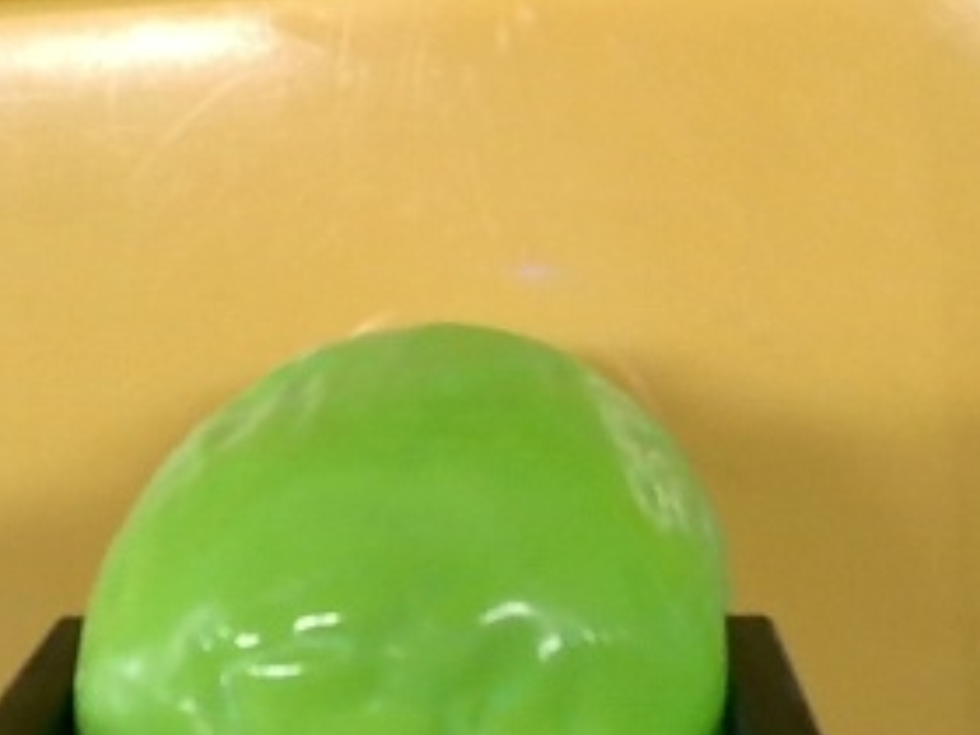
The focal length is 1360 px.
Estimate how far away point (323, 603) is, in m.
0.121
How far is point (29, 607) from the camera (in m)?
0.192
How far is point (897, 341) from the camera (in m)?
0.191
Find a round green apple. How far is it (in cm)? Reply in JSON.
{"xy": [397, 673], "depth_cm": 11.9}
